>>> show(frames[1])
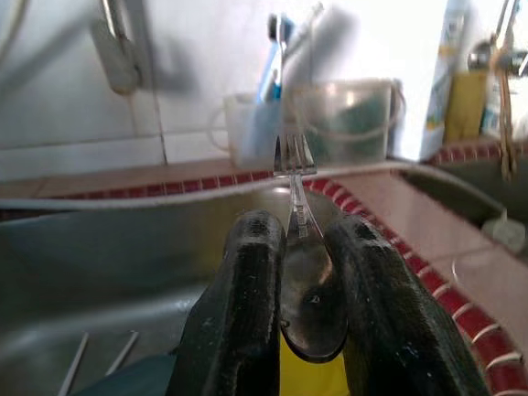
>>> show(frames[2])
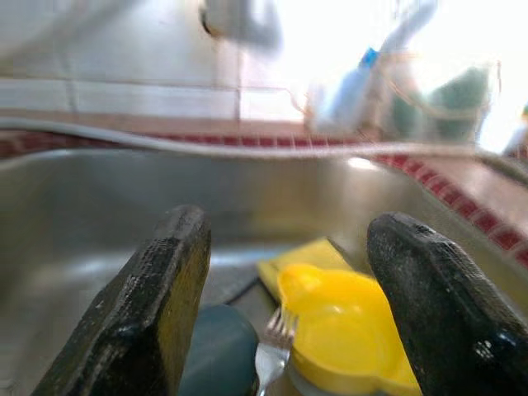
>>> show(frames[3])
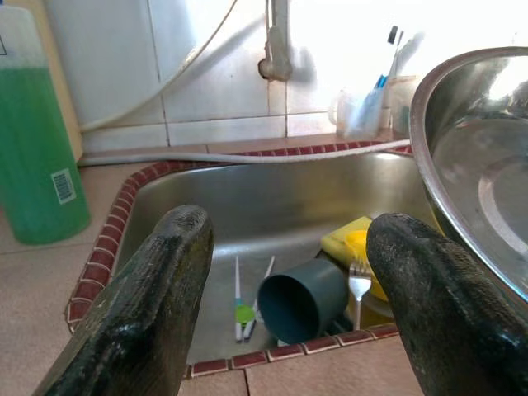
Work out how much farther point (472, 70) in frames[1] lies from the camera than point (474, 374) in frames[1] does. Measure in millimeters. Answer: around 442 mm
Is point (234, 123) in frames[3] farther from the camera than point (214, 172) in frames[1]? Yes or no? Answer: yes
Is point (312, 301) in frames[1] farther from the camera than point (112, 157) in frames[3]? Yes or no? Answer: no
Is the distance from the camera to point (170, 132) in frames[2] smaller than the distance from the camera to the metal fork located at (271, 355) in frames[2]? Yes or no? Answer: no
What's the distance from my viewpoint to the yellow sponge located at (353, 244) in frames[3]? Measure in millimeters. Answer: around 435 mm
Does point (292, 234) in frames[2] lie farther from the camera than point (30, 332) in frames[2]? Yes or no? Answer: yes
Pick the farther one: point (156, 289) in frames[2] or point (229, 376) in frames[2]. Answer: point (229, 376) in frames[2]
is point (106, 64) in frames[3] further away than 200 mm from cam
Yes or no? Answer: yes
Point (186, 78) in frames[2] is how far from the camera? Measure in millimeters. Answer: around 384 mm
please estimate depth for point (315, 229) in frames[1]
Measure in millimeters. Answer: around 113 mm
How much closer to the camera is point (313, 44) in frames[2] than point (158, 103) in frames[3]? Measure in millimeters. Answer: 100 mm
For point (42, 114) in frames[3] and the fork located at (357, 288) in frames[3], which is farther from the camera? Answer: the fork located at (357, 288) in frames[3]
